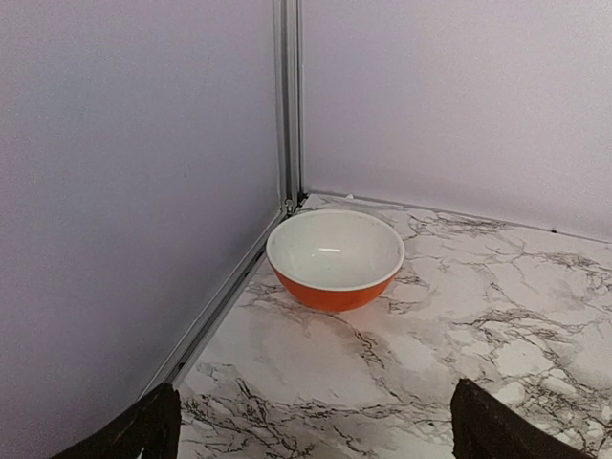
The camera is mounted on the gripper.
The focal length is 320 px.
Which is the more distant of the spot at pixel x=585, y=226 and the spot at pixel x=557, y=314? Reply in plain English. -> Between the spot at pixel x=585, y=226 and the spot at pixel x=557, y=314, the object deeper in the scene is the spot at pixel x=585, y=226.
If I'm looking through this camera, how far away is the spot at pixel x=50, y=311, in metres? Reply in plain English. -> The spot at pixel x=50, y=311 sits 0.155 meters from the camera.
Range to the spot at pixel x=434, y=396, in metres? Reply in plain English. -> The distance from the camera to the spot at pixel x=434, y=396 is 0.206 meters.
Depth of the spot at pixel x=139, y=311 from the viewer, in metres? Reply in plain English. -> The photo places the spot at pixel x=139, y=311 at a depth of 0.239 meters.
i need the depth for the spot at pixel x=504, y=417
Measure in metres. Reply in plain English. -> The distance between the lens and the spot at pixel x=504, y=417 is 0.064 meters.
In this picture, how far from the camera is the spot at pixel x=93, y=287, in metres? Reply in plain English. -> The camera is separated from the spot at pixel x=93, y=287 by 0.191 meters.
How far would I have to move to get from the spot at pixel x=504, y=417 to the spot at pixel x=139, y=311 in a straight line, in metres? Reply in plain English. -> The direct distance between the spot at pixel x=504, y=417 and the spot at pixel x=139, y=311 works out to 0.262 meters.
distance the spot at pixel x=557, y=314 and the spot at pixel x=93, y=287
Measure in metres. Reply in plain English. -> The spot at pixel x=557, y=314 and the spot at pixel x=93, y=287 sit about 0.417 meters from each other.
